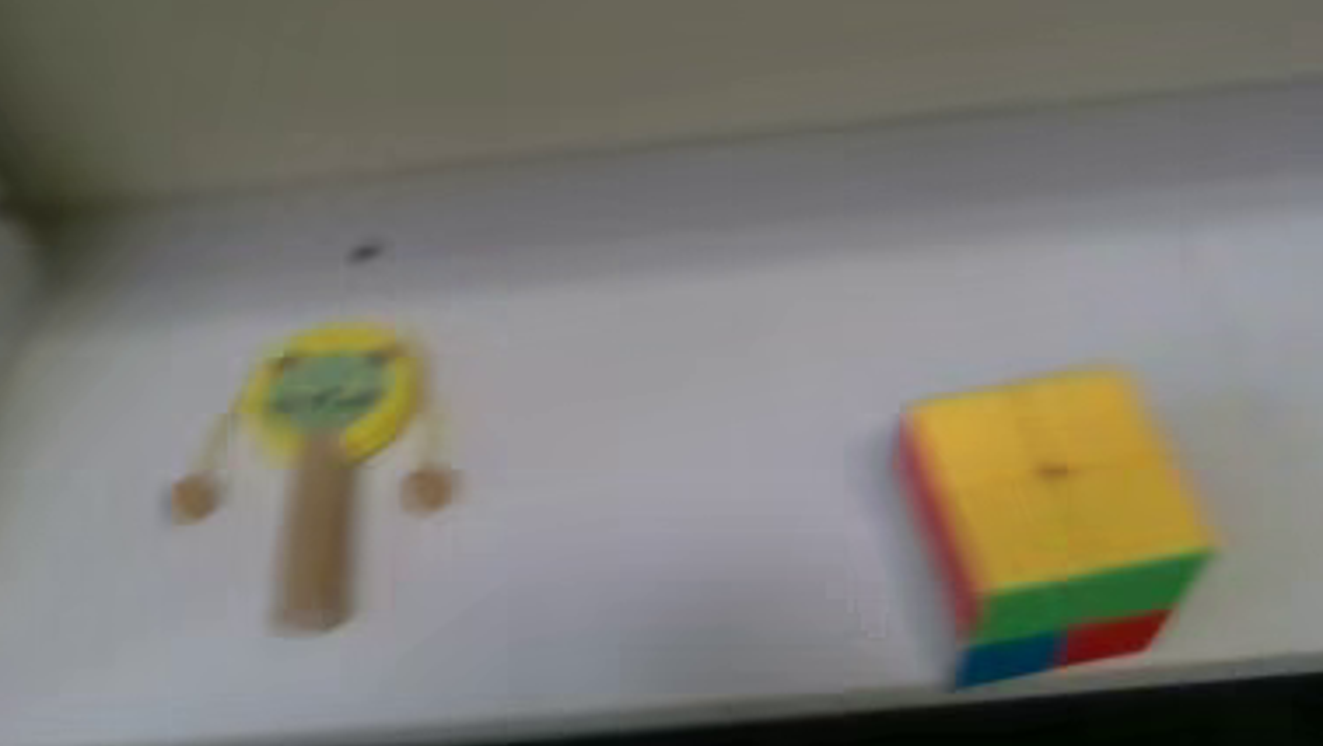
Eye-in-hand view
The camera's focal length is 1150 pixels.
In the depth comparison of the drum and the cube, the closer one is the cube.
To fit around the cube, the fingers should spread 5.6 centimeters.
